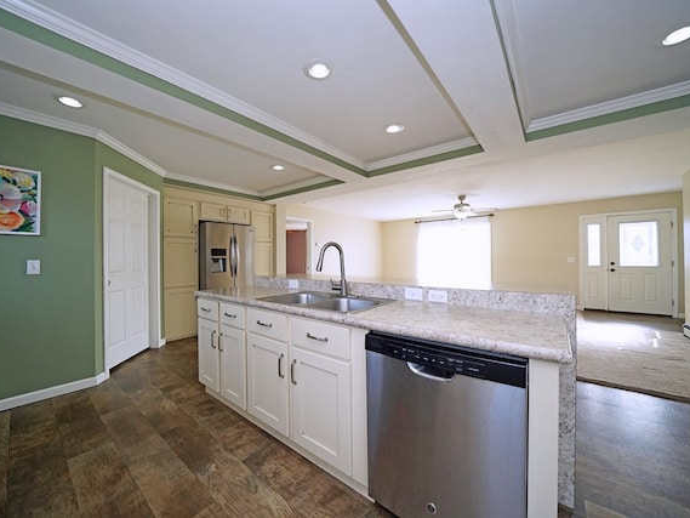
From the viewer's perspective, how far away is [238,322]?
80.1 inches

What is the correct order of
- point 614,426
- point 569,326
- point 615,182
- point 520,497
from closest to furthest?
point 520,497, point 569,326, point 614,426, point 615,182

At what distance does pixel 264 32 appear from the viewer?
150 centimetres

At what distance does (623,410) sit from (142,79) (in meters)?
4.08

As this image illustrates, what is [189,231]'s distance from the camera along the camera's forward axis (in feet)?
13.5

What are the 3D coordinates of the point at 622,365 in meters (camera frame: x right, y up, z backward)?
(2.98, -1.15, -3.22)

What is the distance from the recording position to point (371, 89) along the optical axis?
6.73 feet

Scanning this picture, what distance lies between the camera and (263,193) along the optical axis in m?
5.06

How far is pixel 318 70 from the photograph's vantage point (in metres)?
1.82

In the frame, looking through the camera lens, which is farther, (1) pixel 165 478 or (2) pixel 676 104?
(2) pixel 676 104

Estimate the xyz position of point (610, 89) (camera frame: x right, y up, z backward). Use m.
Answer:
(1.88, 1.20, -2.12)

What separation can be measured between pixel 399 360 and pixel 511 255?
6931 mm

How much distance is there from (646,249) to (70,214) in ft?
29.5

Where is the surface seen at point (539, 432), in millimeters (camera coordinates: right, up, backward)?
(630, -566, -964)

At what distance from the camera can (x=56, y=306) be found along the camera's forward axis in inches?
92.9

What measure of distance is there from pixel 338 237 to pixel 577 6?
6.06m

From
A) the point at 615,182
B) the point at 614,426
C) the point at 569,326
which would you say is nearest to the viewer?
the point at 569,326

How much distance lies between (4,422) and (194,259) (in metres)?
2.53

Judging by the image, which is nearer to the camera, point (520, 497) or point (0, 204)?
point (520, 497)

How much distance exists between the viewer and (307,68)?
180 centimetres

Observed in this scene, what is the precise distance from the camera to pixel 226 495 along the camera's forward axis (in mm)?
1405

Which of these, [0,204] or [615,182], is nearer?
[0,204]

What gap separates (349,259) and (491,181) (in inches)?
155
